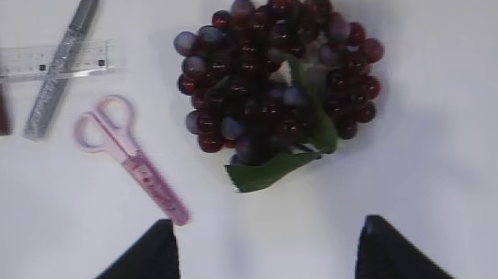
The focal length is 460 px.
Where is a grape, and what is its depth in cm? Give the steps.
Location: (185, 40)
Edge pixels: (180, 55), (188, 32)
Size in the image = √((188 − 180)² + (55 − 32)²) = 24 px
Actual size ≈ 1.7 cm
Distance from the camera = focal length × actual size / size in the image = 460 × 1.7 / 24 = 32.6 cm
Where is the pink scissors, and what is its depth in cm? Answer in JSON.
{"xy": [119, 142], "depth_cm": 37.9}
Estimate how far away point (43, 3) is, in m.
0.404
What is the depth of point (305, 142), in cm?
31.7
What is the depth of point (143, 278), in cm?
8.9
